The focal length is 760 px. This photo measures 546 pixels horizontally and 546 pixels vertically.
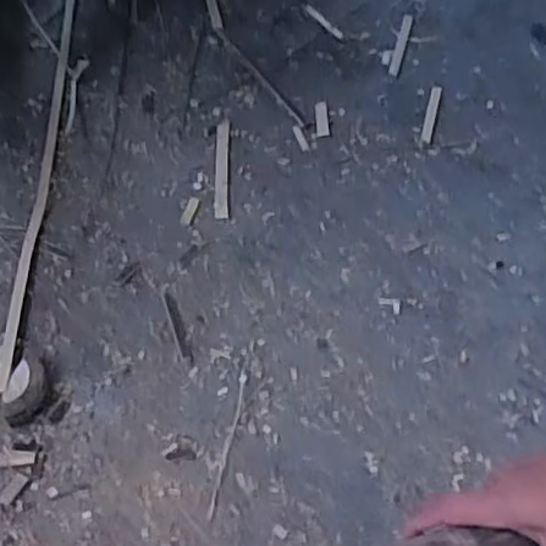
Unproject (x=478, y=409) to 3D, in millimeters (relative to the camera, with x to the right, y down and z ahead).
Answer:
(181, 121, 679)

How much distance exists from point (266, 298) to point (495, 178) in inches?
11.01

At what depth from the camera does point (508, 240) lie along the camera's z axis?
2.542 feet

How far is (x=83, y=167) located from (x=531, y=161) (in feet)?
1.628

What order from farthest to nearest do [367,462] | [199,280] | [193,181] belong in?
[193,181]
[199,280]
[367,462]

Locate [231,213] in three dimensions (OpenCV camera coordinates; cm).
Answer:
(-4.5, -6.4, 81.3)

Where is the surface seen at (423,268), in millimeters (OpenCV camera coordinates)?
(149, -5, 763)

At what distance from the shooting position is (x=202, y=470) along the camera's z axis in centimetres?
65.3

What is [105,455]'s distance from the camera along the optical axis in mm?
661

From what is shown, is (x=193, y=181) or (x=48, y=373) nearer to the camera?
(x=48, y=373)

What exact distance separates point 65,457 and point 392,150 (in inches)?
18.91

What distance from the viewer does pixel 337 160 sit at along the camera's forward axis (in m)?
0.858

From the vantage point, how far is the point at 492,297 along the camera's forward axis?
0.740 meters

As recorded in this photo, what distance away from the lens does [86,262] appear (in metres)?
0.778

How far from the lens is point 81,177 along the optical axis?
2.775 ft

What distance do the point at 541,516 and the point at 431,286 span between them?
0.291 meters

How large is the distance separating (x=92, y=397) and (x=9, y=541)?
0.459 feet

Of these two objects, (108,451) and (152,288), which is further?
(152,288)

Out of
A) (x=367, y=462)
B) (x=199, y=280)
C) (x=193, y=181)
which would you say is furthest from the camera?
(x=193, y=181)

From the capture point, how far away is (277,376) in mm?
702

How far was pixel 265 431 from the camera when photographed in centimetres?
66.8

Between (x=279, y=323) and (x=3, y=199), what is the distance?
34.8 cm
